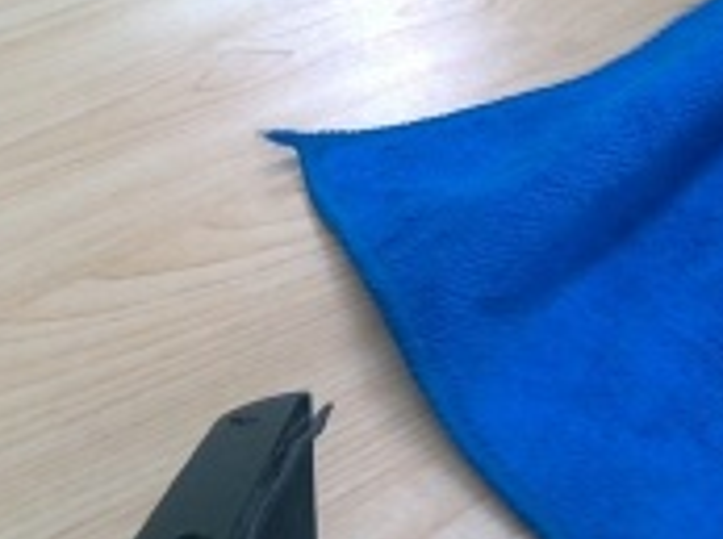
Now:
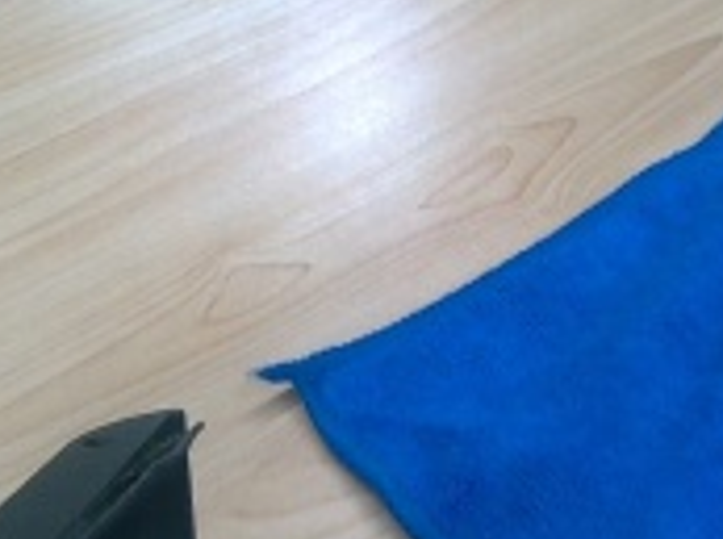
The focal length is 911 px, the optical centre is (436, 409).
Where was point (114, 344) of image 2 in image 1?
[116, 101]
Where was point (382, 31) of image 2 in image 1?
out of view
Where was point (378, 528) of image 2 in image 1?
[330, 242]
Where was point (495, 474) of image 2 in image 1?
[436, 206]
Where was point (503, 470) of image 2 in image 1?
[444, 204]
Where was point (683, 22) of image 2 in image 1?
out of view
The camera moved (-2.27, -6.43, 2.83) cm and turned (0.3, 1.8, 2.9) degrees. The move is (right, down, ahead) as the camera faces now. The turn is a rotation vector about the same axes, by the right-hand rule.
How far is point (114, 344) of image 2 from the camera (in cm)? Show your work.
In image 1: (116, 101)
Lens distortion: small
With the camera's turn undone = (116, 101) rotated by (-0.3, -1.8, -2.9) degrees = (69, 120)
Parallax in y = 120 - 344 = -224 px
Pixels from centre = 120 - 409 = -289 px
Depth = (focal length * move down - pixels from centre * move ahead) / parallax = (911 * (-6.43) - (-289) * 2.83) / (-224) = (-5857.73 - (-817.87)) / (-224) = -5039.86 / (-224) = 22.5 cm
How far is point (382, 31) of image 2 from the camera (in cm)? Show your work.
In image 1: out of view, so can't triangulate
Estimated depth ~ 30.1 cm
